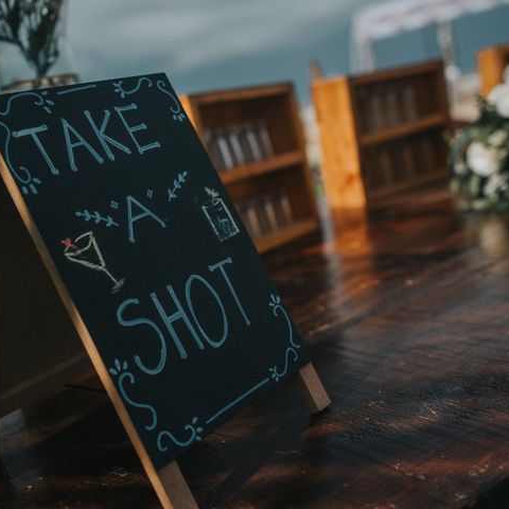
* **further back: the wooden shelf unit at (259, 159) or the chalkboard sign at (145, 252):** The wooden shelf unit
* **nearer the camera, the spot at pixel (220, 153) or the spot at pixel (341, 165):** The spot at pixel (220, 153)
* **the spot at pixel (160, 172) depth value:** 0.97 metres
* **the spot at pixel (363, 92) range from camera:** 2.18 metres
